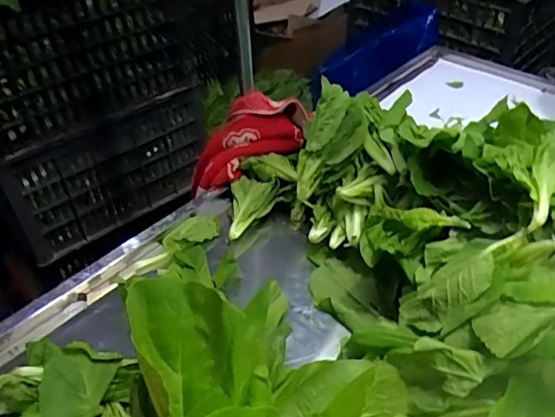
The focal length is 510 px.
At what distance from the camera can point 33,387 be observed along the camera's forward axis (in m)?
0.450

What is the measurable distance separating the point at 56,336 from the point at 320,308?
0.981ft

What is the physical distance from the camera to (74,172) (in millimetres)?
1124

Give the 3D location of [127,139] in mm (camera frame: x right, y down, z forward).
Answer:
(-336, -153, 1132)

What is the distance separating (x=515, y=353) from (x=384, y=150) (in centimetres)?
30.5

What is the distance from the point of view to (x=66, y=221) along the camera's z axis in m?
1.164

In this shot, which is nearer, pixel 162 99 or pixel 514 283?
pixel 514 283

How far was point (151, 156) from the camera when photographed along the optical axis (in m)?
1.206

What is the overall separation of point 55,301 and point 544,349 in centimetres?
49.3

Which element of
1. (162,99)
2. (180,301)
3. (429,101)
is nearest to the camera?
(180,301)

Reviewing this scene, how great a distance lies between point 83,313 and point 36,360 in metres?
0.110

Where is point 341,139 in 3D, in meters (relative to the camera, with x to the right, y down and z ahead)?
(0.079, -0.084, 0.623)

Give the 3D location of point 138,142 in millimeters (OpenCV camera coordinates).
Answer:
(-318, -151, 1155)

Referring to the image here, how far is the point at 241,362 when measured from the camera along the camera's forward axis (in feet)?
0.905

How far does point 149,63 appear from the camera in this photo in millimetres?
1114

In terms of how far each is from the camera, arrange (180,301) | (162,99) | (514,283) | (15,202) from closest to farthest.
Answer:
(180,301), (514,283), (15,202), (162,99)

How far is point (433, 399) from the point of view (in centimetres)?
42.2

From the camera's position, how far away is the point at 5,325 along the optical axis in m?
0.548

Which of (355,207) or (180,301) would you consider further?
(355,207)

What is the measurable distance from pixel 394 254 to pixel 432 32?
2.988ft

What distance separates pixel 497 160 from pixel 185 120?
92.0cm

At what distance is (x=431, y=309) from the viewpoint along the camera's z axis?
439 mm

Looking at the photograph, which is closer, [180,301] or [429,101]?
[180,301]
